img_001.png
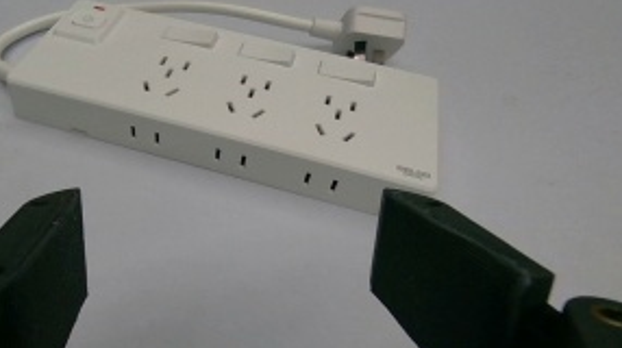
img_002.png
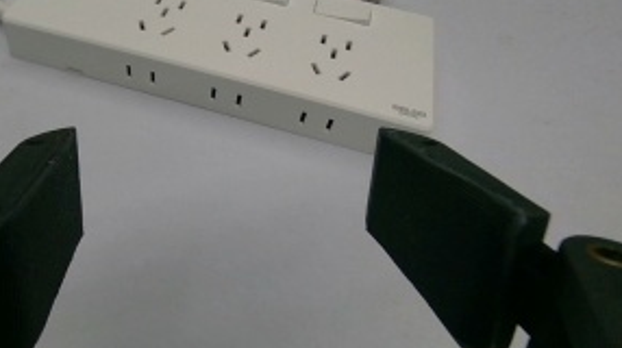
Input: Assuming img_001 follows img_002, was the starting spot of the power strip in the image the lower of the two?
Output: No.
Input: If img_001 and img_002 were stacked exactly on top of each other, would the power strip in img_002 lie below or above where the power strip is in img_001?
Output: Above.
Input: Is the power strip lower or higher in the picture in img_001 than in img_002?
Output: Lower.
